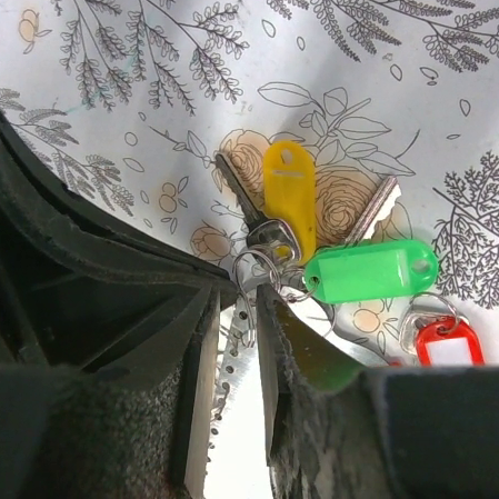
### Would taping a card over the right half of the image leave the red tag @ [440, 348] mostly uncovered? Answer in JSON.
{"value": "no"}

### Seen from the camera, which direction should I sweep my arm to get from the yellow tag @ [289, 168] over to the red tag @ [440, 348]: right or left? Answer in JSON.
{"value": "right"}

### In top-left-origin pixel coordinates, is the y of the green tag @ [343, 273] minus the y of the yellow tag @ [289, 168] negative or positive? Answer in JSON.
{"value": "positive"}

